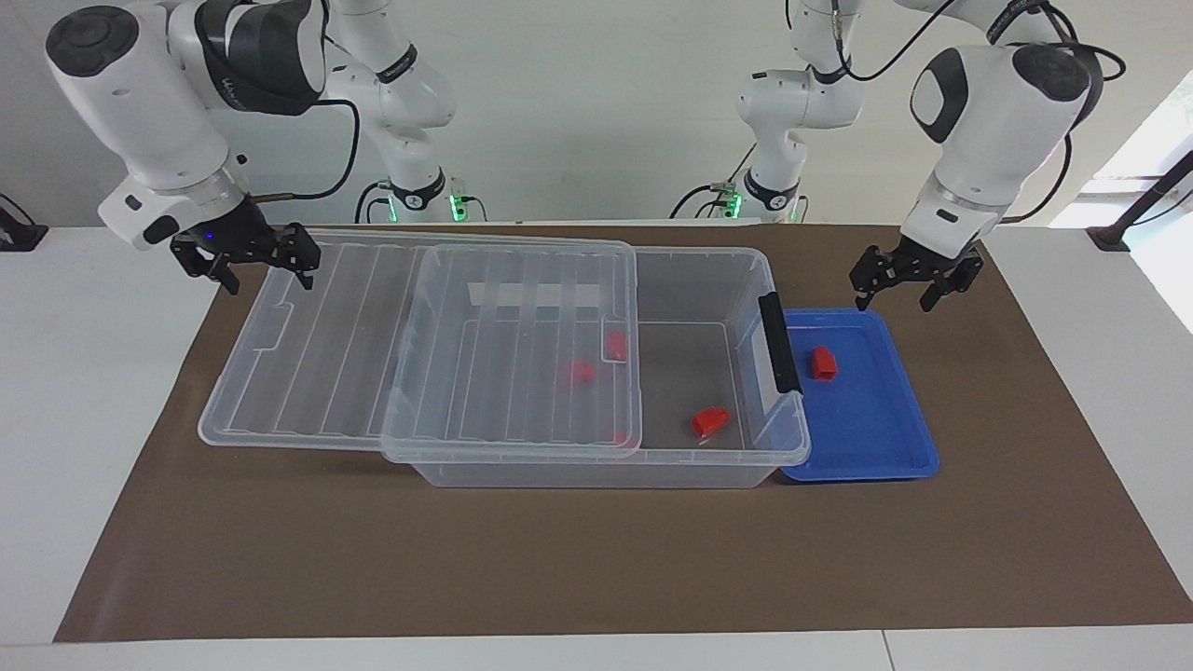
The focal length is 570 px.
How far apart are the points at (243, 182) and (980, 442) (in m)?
1.133
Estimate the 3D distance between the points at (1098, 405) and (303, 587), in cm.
134.5
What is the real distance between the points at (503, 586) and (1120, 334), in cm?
124.6
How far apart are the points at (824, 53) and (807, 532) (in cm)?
82.8
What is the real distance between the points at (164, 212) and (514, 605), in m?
0.634
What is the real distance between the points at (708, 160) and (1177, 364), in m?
1.257
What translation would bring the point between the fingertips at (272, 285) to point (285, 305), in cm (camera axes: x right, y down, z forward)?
-5.4, 1.9, 13.0
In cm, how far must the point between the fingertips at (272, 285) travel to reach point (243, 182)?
18.6
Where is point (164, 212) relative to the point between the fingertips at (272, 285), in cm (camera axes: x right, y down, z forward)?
1.1, -5.2, -20.1
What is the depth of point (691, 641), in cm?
77.9
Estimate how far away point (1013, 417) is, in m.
0.998
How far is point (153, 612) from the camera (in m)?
0.790
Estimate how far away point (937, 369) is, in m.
1.047
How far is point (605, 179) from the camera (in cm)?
193.7
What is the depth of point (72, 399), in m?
0.976
